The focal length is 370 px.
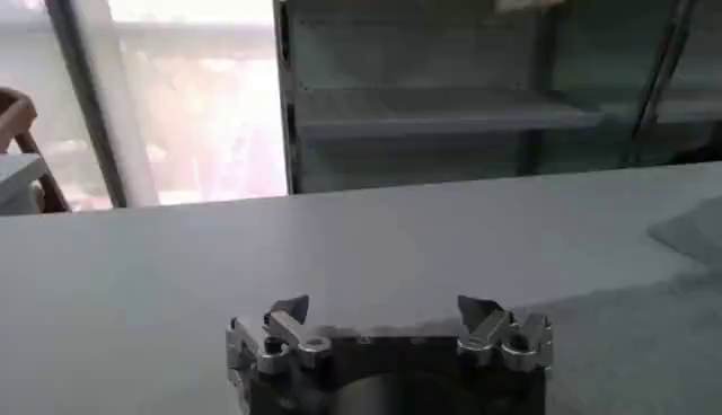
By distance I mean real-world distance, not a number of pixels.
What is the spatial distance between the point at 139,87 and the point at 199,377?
144.2 cm

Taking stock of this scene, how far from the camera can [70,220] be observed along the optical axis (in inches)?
14.29

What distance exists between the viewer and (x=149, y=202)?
153.9 centimetres

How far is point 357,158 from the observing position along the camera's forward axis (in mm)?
1357

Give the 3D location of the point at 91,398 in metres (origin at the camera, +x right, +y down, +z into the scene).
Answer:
(-0.145, 0.100, 0.198)

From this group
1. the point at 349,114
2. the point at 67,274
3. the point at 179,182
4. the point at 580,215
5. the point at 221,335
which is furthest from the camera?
the point at 179,182

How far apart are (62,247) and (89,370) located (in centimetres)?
16.3

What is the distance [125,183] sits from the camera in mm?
1486

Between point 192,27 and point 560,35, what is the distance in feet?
4.19

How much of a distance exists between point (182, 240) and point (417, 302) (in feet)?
0.71

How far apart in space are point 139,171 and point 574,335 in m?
1.62

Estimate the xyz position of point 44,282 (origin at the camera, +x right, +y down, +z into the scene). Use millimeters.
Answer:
(-242, 53, 281)

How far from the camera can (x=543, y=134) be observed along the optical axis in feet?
4.71

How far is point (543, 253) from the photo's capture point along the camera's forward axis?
32.9 centimetres

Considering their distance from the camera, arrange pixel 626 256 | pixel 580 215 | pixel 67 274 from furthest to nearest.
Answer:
pixel 580 215 > pixel 626 256 > pixel 67 274

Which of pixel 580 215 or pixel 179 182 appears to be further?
pixel 179 182

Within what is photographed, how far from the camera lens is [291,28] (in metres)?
1.15

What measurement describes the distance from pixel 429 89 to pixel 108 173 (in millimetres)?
1261

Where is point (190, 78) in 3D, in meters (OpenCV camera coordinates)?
(-0.626, -0.487, 1.346)

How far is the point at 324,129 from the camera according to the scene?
3.034 ft

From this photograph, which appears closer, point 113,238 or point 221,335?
point 221,335

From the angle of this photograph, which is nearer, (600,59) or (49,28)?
(49,28)

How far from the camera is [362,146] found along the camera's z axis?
4.397 feet
